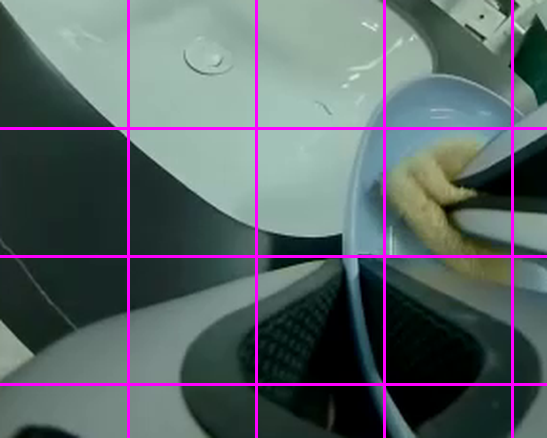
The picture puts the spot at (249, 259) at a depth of 12.6 centimetres.
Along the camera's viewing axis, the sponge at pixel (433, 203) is 12.3 centimetres out.
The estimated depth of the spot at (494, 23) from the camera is 136.0 centimetres.
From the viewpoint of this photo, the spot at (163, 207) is 12.1 centimetres away.
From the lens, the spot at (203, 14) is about 31.6 centimetres away.
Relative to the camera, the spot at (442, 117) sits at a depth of 16.4 centimetres.
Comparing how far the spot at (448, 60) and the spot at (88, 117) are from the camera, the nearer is the spot at (88, 117).
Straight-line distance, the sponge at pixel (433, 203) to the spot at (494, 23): 238.0 centimetres.
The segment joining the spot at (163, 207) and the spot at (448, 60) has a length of 29.6 centimetres.
